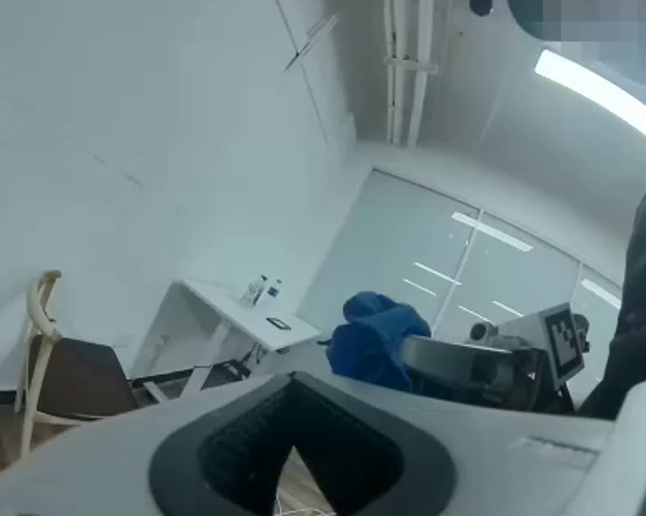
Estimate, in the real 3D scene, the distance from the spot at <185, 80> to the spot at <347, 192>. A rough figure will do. I get 178 centimetres.
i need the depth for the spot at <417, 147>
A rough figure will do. I'd estimate 233 centimetres.
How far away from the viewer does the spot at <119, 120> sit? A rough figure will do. About 60 centimetres.
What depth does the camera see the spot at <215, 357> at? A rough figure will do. Looks like 113 centimetres.
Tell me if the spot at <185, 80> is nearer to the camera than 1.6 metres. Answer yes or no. yes
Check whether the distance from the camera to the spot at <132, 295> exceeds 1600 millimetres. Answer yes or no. no
